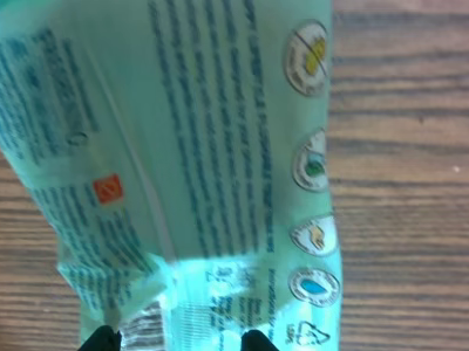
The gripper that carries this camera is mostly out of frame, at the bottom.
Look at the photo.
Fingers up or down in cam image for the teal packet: up
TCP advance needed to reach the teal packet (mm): 19
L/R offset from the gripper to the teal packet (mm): left: 9
